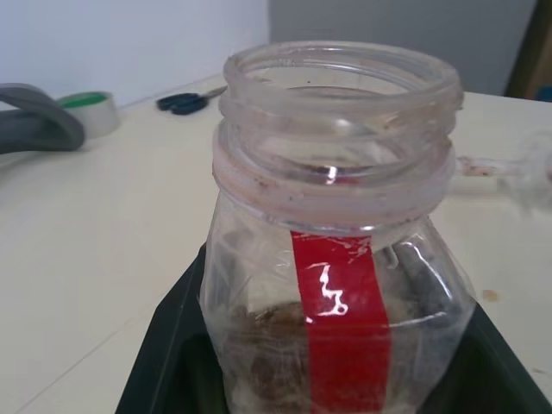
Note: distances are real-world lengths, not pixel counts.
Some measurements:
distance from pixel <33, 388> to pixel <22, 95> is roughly thirty-five centimetres
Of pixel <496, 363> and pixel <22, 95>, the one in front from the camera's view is pixel <496, 363>.
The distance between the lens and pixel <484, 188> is thirty-four centimetres.
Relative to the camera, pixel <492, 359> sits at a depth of six centimetres.
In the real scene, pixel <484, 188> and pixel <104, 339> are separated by thirty-five centimetres, point to point.
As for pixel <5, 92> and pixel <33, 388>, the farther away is pixel <5, 92>.
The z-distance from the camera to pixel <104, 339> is twenty-two centimetres.
